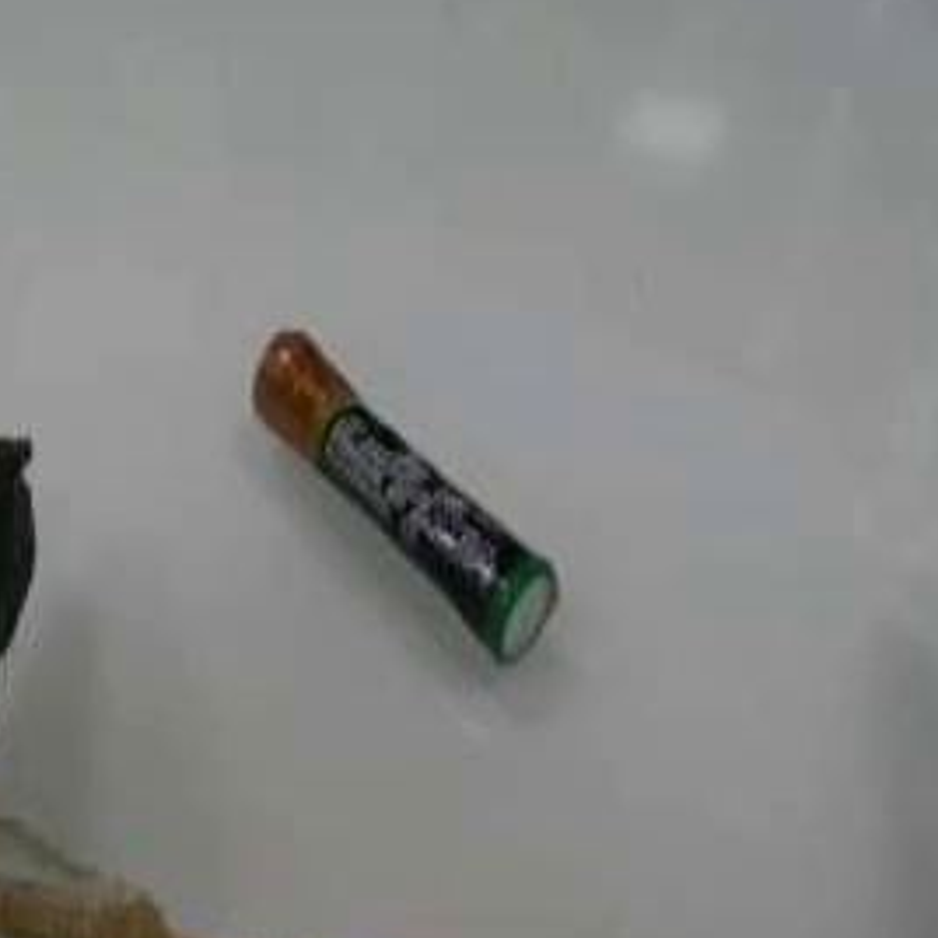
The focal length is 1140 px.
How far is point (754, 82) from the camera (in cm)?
20.5
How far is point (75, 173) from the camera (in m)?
0.180
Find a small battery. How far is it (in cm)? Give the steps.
Location: (502, 586)
Edges: (264, 352), (542, 629)
Size in pixels = √((542 - 264)² + (629 - 352)²) = 392 px
Physical size ≈ 4.4 cm
Depth = focal length × physical size / size in pixels = 1140 × 4.4 / 392 = 12.8 cm
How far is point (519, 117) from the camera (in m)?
0.194
